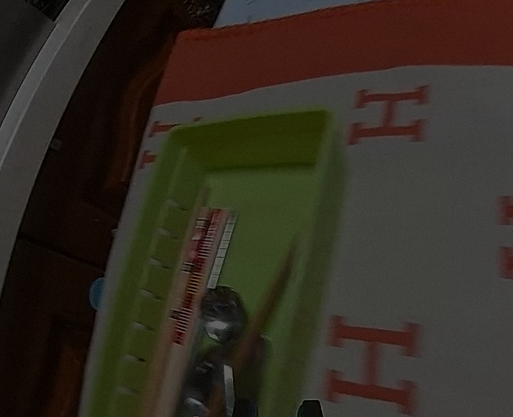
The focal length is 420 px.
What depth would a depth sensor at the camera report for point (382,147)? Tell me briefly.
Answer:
23.9 cm.
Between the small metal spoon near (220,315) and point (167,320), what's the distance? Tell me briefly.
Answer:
It's about 5.5 cm.
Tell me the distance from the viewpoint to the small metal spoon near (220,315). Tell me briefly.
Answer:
I'd say 21.6 cm.
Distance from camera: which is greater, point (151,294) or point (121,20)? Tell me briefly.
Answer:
Looks like point (121,20).
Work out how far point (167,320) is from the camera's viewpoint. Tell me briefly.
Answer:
25.3 cm or so.
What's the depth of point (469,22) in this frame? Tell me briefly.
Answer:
That's 25.1 cm.
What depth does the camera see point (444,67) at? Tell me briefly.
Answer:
I'd say 24.4 cm.
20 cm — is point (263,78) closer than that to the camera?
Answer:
no
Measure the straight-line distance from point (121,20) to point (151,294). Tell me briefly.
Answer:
That's roughly 35.2 cm.
